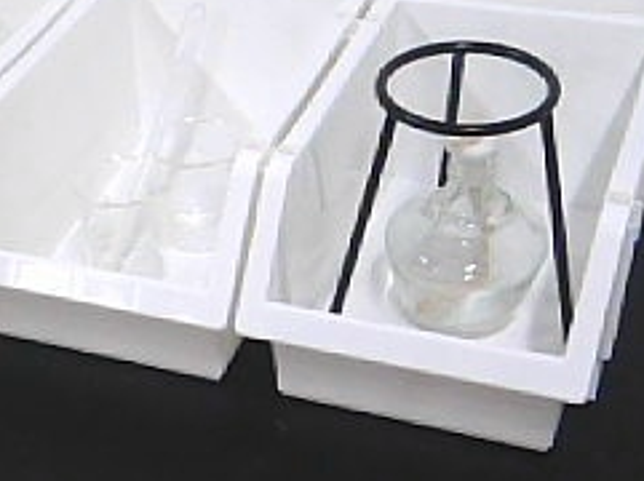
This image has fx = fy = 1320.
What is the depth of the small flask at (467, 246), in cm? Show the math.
Real size: about 7.5 cm
Edges: (412, 198), (522, 295)
Size in pixels = sqrt((522 - 412)^2 + (295 - 198)^2) = 147 px
Depth = focal length * real size / size in pixels = 1320 * 7.5 / 147 = 67.3 cm
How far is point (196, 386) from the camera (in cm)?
65.1
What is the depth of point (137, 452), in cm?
61.9
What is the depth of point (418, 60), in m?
0.628
